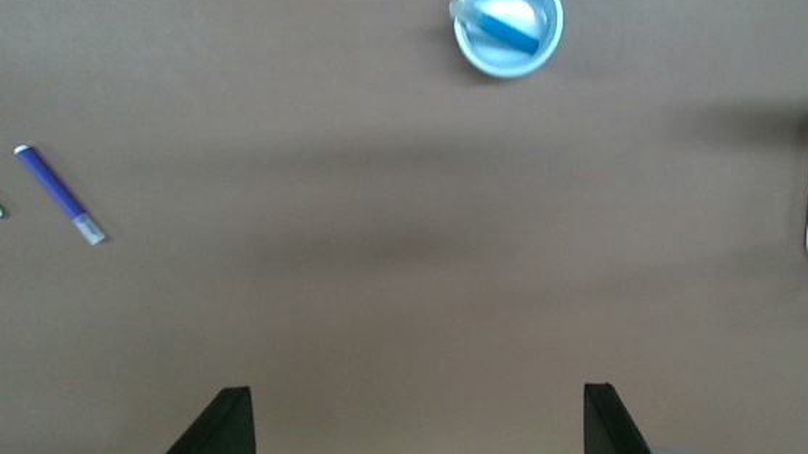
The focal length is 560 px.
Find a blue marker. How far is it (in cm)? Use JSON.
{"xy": [35, 164], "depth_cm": 61.5}
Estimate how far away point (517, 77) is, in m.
0.569
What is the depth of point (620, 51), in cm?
55.6
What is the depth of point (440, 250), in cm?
61.7
